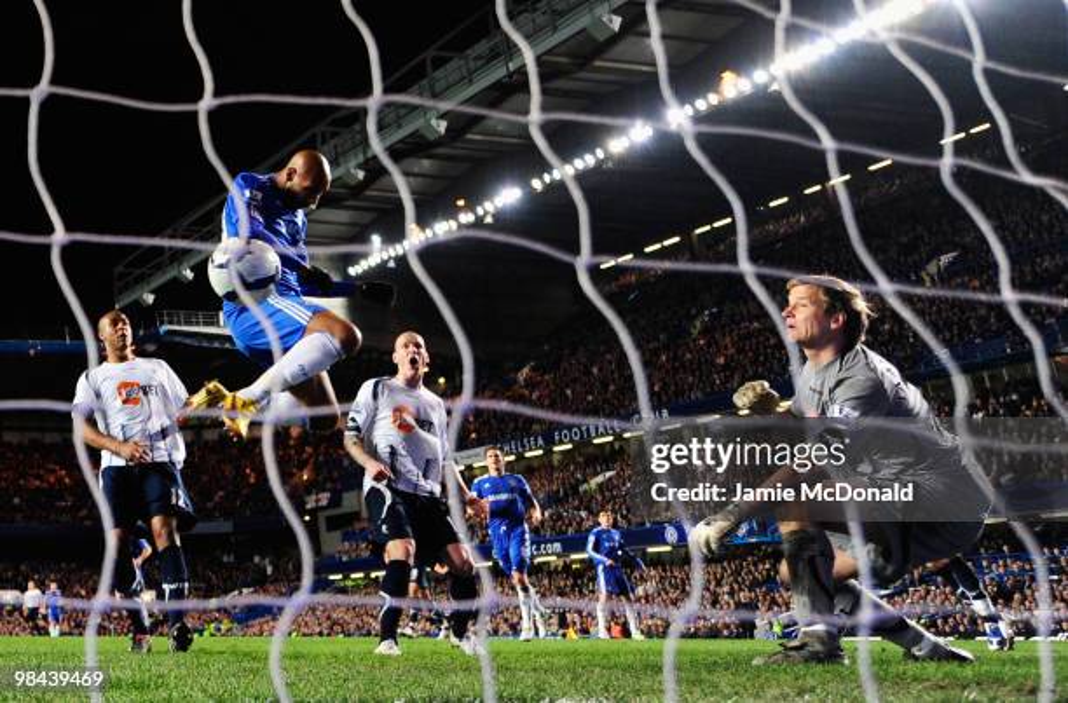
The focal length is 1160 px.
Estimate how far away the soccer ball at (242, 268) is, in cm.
508.2
